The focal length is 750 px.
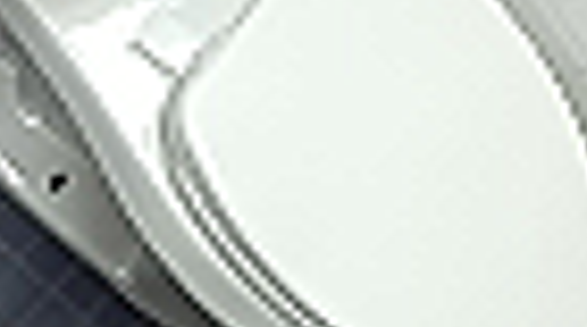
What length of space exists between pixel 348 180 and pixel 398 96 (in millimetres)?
89

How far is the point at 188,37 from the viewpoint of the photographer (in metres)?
0.558

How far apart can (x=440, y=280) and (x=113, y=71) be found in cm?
28.5

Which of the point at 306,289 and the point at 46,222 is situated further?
the point at 46,222

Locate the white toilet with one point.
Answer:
[46,88]

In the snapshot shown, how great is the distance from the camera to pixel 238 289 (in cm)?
54.3

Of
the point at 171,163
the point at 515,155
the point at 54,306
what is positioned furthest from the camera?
the point at 54,306

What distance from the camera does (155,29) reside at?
55.4 cm

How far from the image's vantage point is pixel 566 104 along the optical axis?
70.5cm

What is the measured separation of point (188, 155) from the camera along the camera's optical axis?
509 millimetres

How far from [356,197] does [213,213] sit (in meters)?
0.107

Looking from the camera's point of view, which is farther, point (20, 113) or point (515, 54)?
point (20, 113)

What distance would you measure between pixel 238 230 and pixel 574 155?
1.183 feet

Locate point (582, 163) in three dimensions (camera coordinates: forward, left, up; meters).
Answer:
(0.700, -0.281, 0.001)

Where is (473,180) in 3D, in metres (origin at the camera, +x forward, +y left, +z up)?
(0.623, -0.152, -0.014)

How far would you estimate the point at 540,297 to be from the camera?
637 mm

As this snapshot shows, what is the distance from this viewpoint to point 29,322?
2.944ft

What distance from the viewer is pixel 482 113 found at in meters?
0.645
